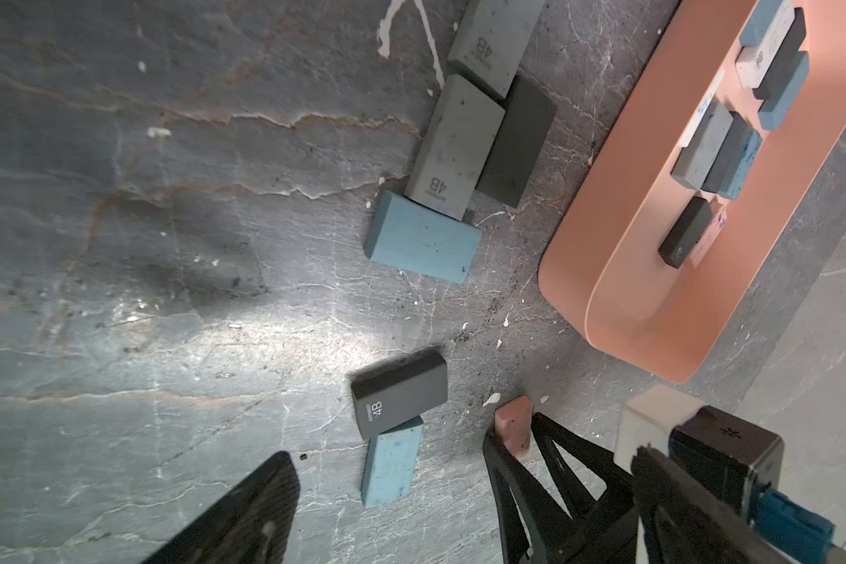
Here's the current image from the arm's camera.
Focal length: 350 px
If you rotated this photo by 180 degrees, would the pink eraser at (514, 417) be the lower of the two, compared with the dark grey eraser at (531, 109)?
no
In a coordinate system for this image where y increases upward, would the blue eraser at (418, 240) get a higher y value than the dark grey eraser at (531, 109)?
no
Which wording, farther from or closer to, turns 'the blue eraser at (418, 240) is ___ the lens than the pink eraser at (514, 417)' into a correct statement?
closer to
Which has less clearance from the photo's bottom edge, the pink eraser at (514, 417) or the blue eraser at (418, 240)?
the pink eraser
